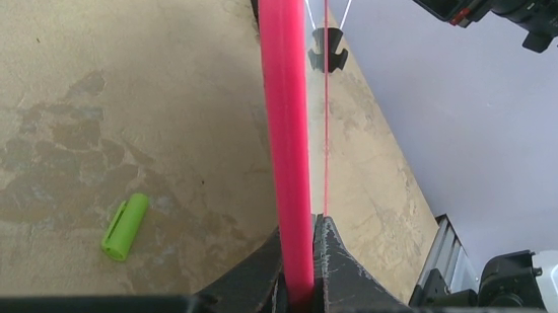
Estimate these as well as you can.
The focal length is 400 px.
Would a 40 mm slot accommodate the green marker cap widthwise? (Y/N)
Y
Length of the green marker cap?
around 42 mm
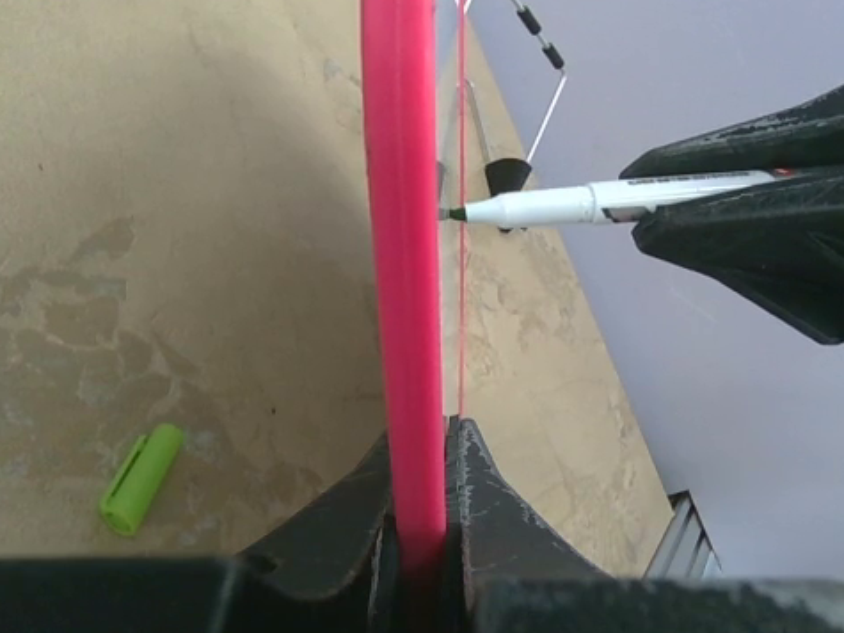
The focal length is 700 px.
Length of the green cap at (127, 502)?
around 41 mm
